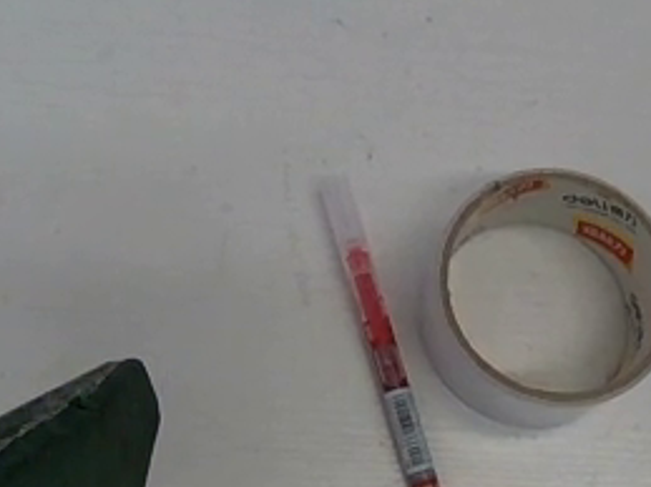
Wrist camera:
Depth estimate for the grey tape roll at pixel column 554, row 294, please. 0.368 metres
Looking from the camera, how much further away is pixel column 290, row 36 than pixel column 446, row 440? 0.054 metres
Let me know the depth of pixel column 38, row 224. 0.375 metres
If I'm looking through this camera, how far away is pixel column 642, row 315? 0.350 metres
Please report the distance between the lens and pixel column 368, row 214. 0.379 metres
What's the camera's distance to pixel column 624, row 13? 0.413 metres
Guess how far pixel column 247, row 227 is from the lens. 0.377 metres
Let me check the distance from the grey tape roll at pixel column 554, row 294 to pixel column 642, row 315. 0.035 metres
